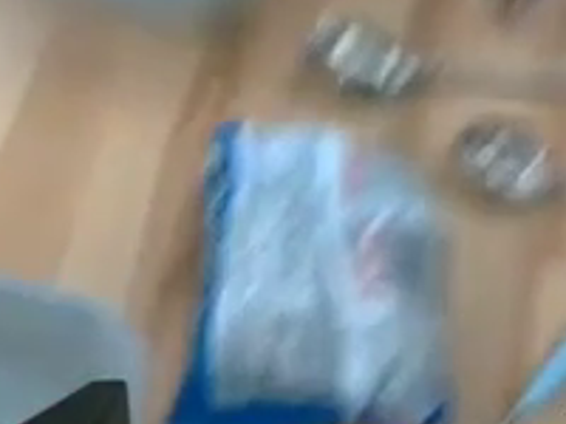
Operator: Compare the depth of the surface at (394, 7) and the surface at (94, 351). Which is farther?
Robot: the surface at (394, 7)
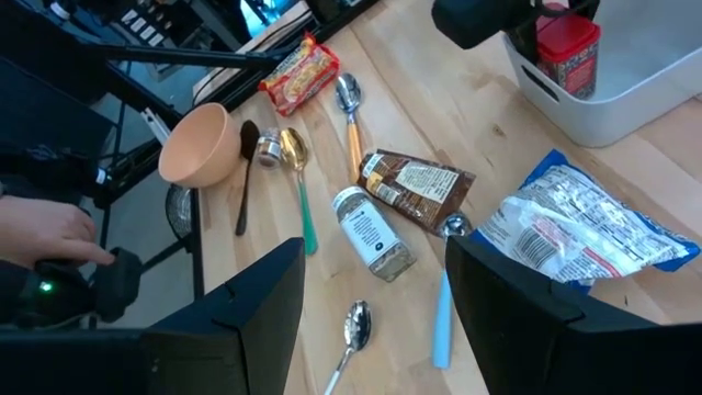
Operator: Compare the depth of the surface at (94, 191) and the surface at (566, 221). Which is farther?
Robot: the surface at (94, 191)
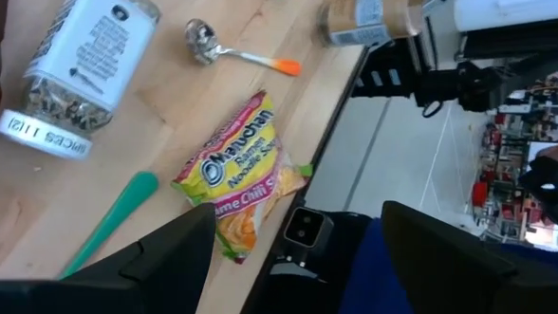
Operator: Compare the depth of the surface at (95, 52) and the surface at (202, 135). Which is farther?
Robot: the surface at (202, 135)
